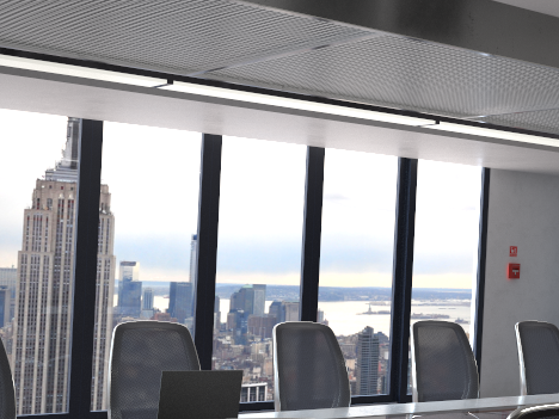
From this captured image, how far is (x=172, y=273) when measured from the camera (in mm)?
9358

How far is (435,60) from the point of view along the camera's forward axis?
13.3 ft

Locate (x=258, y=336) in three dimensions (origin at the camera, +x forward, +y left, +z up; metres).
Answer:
(9.86, 0.19, -1.18)

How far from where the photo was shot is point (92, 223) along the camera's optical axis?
29.3 feet

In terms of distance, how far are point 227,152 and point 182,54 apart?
5.43m

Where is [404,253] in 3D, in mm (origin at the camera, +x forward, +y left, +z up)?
(10798, -1281, -454)

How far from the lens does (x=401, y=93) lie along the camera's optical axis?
4938mm

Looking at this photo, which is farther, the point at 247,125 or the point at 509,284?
the point at 509,284

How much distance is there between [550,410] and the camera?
294 cm

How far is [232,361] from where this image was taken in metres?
9.70

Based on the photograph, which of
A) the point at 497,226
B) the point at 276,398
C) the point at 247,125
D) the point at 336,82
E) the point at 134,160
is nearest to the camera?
the point at 336,82

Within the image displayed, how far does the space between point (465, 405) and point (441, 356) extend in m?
0.69

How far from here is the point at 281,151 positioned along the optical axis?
394 inches

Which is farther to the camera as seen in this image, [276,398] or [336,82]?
[276,398]

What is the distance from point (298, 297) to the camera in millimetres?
10104

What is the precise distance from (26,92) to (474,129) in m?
3.05

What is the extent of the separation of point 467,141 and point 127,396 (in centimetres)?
455

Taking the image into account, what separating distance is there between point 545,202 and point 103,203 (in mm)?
5347

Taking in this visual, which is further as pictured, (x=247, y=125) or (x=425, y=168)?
(x=425, y=168)

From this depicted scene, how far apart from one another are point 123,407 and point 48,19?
2.18 metres

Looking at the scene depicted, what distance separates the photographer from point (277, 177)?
393 inches

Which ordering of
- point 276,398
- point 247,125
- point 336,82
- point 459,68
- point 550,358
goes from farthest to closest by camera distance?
point 247,125, point 550,358, point 276,398, point 336,82, point 459,68

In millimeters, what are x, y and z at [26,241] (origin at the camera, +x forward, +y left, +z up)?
(8638, 2020, -263)
